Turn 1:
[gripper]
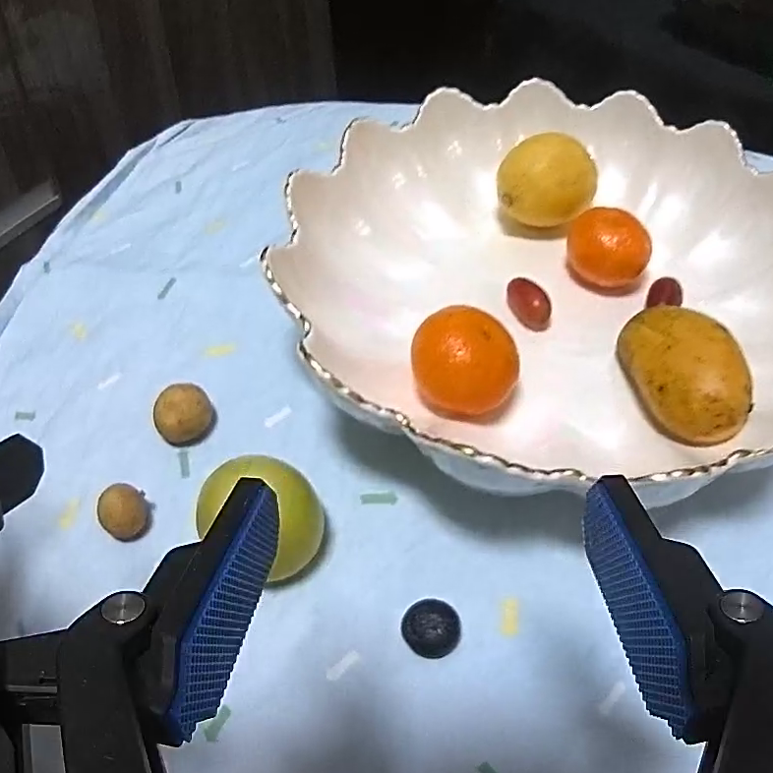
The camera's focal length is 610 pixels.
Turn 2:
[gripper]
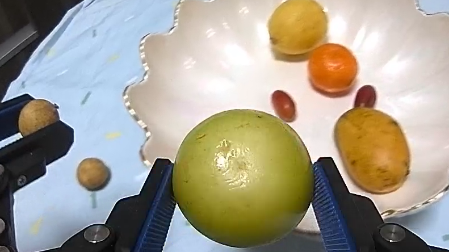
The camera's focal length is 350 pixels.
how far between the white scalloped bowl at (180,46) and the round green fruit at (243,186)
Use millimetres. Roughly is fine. Estimated: 238 mm.
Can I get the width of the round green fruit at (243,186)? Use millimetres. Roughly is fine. About 44 mm.
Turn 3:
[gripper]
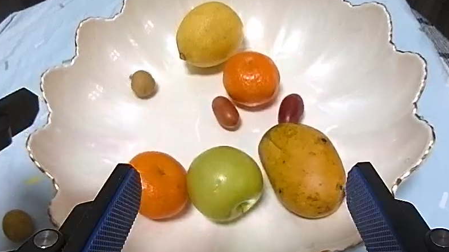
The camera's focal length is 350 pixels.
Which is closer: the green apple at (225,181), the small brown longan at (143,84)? The green apple, by the look of it.
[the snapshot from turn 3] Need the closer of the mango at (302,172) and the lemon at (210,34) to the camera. It's the mango.
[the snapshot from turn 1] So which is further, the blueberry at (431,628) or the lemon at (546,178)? The farther one is the lemon.
